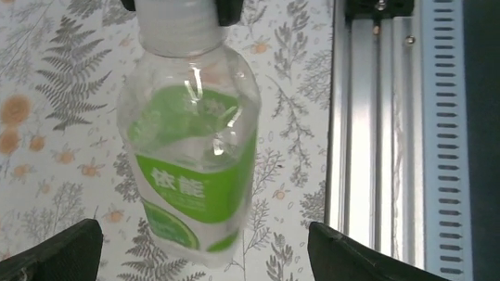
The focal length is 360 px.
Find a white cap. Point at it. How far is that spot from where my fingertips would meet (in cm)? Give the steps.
Where the fingertips would meet: pixel (202, 228), depth ~ 14.9 cm
White cap: pixel (175, 3), depth ~ 11.9 cm
Forward = object depth - fingertip depth = 11.9 - 14.9 = -3.0 cm
Right of the fingertips ~ -0.9 cm
Down from the fingertips ~ -7.8 cm
Straight-line distance = sqrt(forward**2 + right**2 + down**2) = sqrt((-3.0)**2 + (-0.9)**2 + (-7.8)**2) = 8.4 cm
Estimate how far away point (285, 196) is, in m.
0.373
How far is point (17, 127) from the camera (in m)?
0.441
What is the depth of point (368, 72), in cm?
38.8
